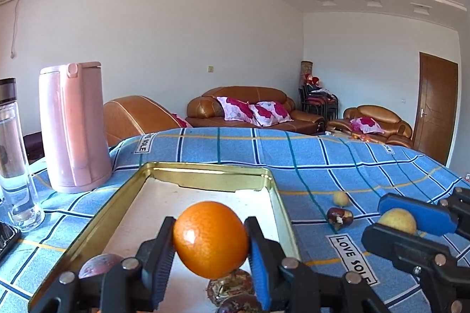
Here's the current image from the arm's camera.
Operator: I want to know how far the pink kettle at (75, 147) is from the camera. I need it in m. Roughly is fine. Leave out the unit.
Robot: 0.27
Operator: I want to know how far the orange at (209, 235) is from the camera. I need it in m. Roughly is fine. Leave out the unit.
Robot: 0.09
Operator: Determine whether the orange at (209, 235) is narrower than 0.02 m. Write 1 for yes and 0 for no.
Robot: 0
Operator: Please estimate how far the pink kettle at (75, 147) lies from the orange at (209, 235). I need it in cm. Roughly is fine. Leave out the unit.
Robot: 27
